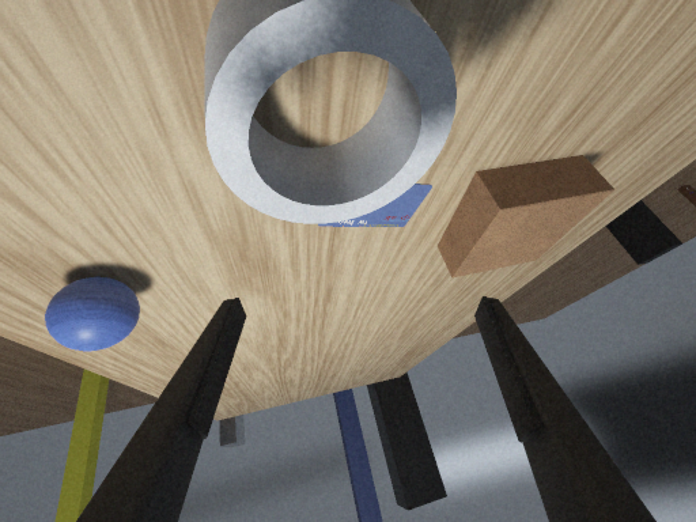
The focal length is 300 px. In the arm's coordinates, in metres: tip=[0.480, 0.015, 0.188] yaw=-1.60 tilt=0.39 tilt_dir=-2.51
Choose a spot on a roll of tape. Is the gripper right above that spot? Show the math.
Roll of tape: pixel (351, 162)
Going straight down, the gripper lands at: (298, 88)
Gap right in the image ≈ 0.022 m
Gap up in the image ≈ -0.036 m
Image right, in the arm's axes = (cos(yaw), sin(yaw)) = (cos(-1.60), sin(-1.60)) = (-0.029, -1.000)
Image up, in the arm's axes = (-sin(yaw), cos(yaw)) = (1.000, -0.029)
Move = gap right × image right + gap up × image up = 0.022 × (-0.029, -1.000) + (-0.036) × (1.000, -0.029) = (-0.037, -0.021) m
New position = tip + move = (0.480, 0.015) + (-0.037, -0.021) = (0.443, -0.006) m
Length of the move = √((-0.037)² + (-0.021)²) = 0.043 m
Lined up (within 0.02 m)? 0.043 ≥ 0.02, so no
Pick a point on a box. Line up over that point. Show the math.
Box: pixel (519, 212)
Going straight down, the gripper lands at: (298, 88)
Gap right in the image ≈ 0.149 m
Gap up in the image ≈ -0.098 m
Image right, in the arm's axes = (cos(yaw), sin(yaw)) = (cos(-1.60), sin(-1.60)) = (-0.029, -1.000)
Image up, in the arm's axes = (-sin(yaw), cos(yaw)) = (1.000, -0.029)
Move = gap right × image right + gap up × image up = 0.149 × (-0.029, -1.000) + (-0.098) × (1.000, -0.029) = (-0.102, -0.146) m
New position = tip + move = (0.480, 0.015) + (-0.102, -0.146) = (0.378, -0.131) m
Length of the move = √((-0.102)² + (-0.146)²) = 0.178 m
Lined up already (within 0.02 m)? 0.178 ≥ 0.02, so no
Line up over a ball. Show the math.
Ball: pixel (93, 314)
Going straight down, the gripper lands at: (298, 88)
Gap right in the image ≈ -0.173 m
Gap up in the image ≈ -0.109 m
Image right, in the arm's axes = (cos(yaw), sin(yaw)) = (cos(-1.60), sin(-1.60)) = (-0.029, -1.000)
Image up, in the arm's axes = (-sin(yaw), cos(yaw)) = (1.000, -0.029)
Move = gap right × image right + gap up × image up = -0.173 × (-0.029, -1.000) + (-0.109) × (1.000, -0.029) = (-0.104, 0.176) m
New position = tip + move = (0.480, 0.015) + (-0.104, 0.176) = (0.376, 0.191) m
Length of the move = √((-0.104)² + 0.176²) = 0.204 m
Lined up already (within 0.02 m)? 0.204 ≥ 0.02, so no
